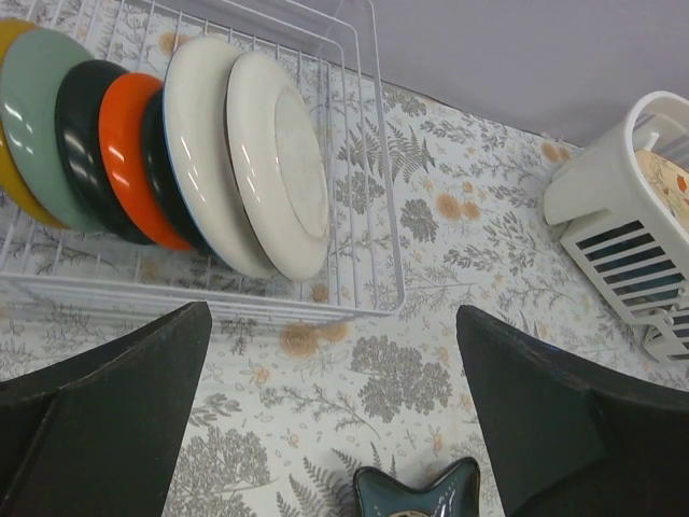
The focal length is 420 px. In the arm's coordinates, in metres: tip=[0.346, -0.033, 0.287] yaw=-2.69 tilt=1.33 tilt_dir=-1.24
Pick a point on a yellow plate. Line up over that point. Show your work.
Yellow plate: at (17, 27)
Where the gripper would land: (200, 395)
Error right in the image ≈ -0.172 m
Error up in the image ≈ 0.210 m
Image right, in the arm's axes = (cos(yaw), sin(yaw)) = (cos(-2.69), sin(-2.69)) = (-0.900, -0.436)
Image up, in the arm's axes = (-sin(yaw), cos(yaw)) = (0.436, -0.900)
Move = error right × image right + error up × image up = -0.172 × (-0.900, -0.436) + 0.210 × (0.436, -0.900) = (0.246, -0.114) m
Goal = tip + move = (0.346, -0.033) + (0.246, -0.114) = (0.592, -0.147) m
Distance to move = √(0.246² + (-0.114)²) = 0.271 m
Lined up before moving (within 0.02 m)? 0.271 ≥ 0.02, so no
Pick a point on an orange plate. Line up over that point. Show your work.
Orange plate: at (125, 99)
Where the gripper would land: (200, 395)
Error right in the image ≈ -0.102 m
Error up in the image ≈ 0.189 m
Image right, in the arm's axes = (cos(yaw), sin(yaw)) = (cos(-2.69), sin(-2.69)) = (-0.900, -0.436)
Image up, in the arm's axes = (-sin(yaw), cos(yaw)) = (0.436, -0.900)
Move = error right × image right + error up × image up = -0.102 × (-0.900, -0.436) + 0.189 × (0.436, -0.900) = (0.174, -0.126) m
Goal = tip + move = (0.346, -0.033) + (0.174, -0.126) = (0.520, -0.159) m
Distance to move = √(0.174² + (-0.126)²) = 0.215 m
Lined up before moving (within 0.02 m)? 0.215 ≥ 0.02, so no
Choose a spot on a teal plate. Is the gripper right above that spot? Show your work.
Teal plate: at (41, 56)
Where the gripper would land: (200, 395)
Error right in the image ≈ -0.155 m
Error up in the image ≈ 0.195 m
Image right, in the arm's axes = (cos(yaw), sin(yaw)) = (cos(-2.69), sin(-2.69)) = (-0.900, -0.436)
Image up, in the arm's axes = (-sin(yaw), cos(yaw)) = (0.436, -0.900)
Move = error right × image right + error up × image up = -0.155 × (-0.900, -0.436) + 0.195 × (0.436, -0.900) = (0.225, -0.108) m
Goal = tip + move = (0.346, -0.033) + (0.225, -0.108) = (0.571, -0.141) m
Distance to move = √(0.225² + (-0.108)²) = 0.250 m
Lined up (within 0.02 m)? 0.250 ≥ 0.02, so no
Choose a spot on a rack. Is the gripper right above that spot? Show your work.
Rack: at (39, 266)
Where the gripper would land: (200, 395)
Error right in the image ≈ -0.145 m
Error up in the image ≈ 0.093 m
Image right, in the arm's axes = (cos(yaw), sin(yaw)) = (cos(-2.69), sin(-2.69)) = (-0.900, -0.436)
Image up, in the arm's axes = (-sin(yaw), cos(yaw)) = (0.436, -0.900)
Move = error right × image right + error up × image up = -0.145 × (-0.900, -0.436) + 0.093 × (0.436, -0.900) = (0.171, -0.020) m
Goal = tip + move = (0.346, -0.033) + (0.171, -0.020) = (0.517, -0.053) m
Distance to move = √(0.171² + (-0.020)²) = 0.172 m
Lined up (within 0.02 m)? 0.172 ≥ 0.02, so no
